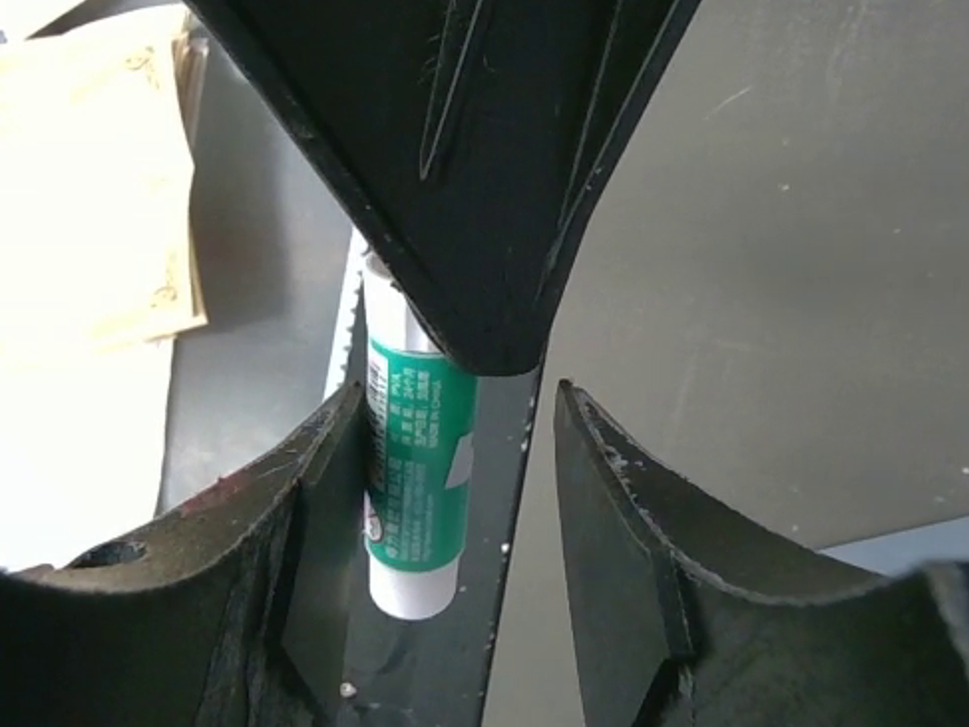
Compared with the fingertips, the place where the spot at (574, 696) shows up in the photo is lower.
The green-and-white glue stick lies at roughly 122 mm from the camera.
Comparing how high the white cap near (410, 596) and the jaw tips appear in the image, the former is lower.
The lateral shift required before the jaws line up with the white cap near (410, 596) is 10 mm to the left.
